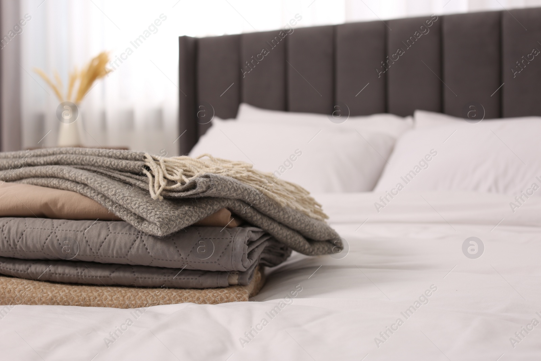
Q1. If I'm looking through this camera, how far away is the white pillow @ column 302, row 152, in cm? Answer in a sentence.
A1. From where the picture was taken, the white pillow @ column 302, row 152 is about 188.4 cm away.

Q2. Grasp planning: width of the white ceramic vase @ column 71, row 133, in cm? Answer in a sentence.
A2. To grasp the white ceramic vase @ column 71, row 133, the gripper must open about 10.5 cm.

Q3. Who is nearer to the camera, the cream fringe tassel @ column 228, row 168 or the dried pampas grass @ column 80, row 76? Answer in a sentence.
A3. Of the dried pampas grass @ column 80, row 76 and the cream fringe tassel @ column 228, row 168, the one nearer the lens is the cream fringe tassel.

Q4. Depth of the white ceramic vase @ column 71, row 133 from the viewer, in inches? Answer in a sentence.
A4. The white ceramic vase @ column 71, row 133 lies at roughly 95.3 in from the camera.

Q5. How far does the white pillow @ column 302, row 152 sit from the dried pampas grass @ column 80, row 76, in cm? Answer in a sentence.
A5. Going straight from the dried pampas grass @ column 80, row 76 to the white pillow @ column 302, row 152 covers 109.8 cm.

